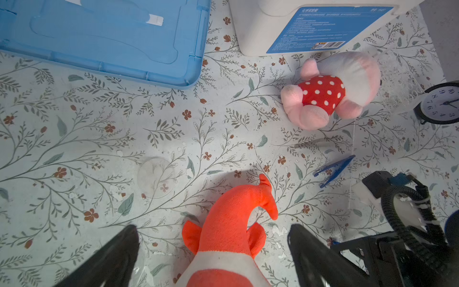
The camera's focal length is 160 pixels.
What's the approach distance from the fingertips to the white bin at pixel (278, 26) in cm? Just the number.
24.2
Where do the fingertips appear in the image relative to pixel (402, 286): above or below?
above
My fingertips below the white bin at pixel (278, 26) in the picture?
yes
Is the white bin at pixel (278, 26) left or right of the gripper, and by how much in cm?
right: 10.2
